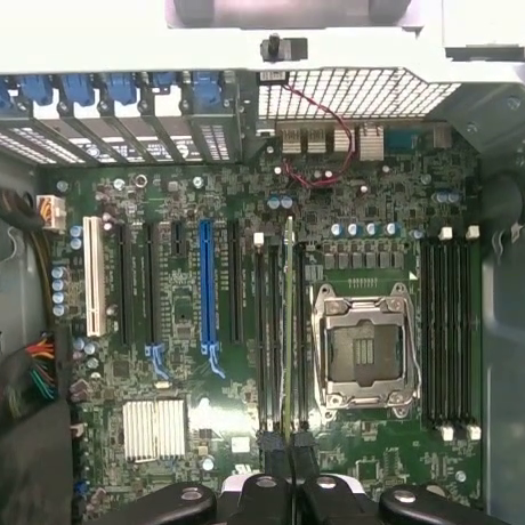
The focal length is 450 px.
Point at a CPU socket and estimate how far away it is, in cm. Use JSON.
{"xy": [364, 356], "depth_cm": 33.7}
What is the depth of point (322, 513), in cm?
8.6
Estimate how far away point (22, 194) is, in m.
0.304
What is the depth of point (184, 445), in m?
0.331
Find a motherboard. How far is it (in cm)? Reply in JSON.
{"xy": [240, 301], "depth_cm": 33.1}
